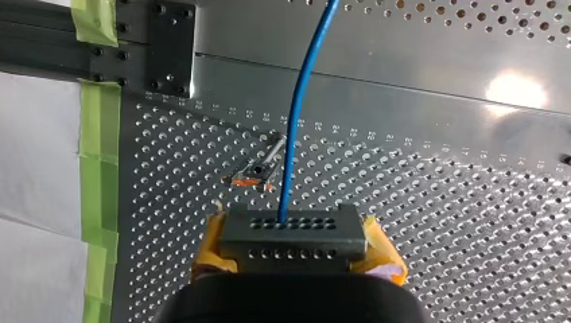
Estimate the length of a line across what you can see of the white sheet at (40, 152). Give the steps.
Physical span ≈ 19.7 cm
Edge pixels: (40, 78), (40, 226)
Span in pixels = 226 − 78 = 148 px
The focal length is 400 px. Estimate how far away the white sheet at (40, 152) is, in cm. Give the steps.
Depth = focal length × physical span ÷ span in pixels = 400 × 19.7 ÷ 148 = 53.2 cm
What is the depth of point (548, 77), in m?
0.41
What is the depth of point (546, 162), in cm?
43.1
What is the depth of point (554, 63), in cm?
40.3
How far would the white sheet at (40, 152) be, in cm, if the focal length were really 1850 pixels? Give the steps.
Depth = focal length × physical span ÷ span in pixels = 1850 × 19.7 ÷ 148 = 246.2 cm
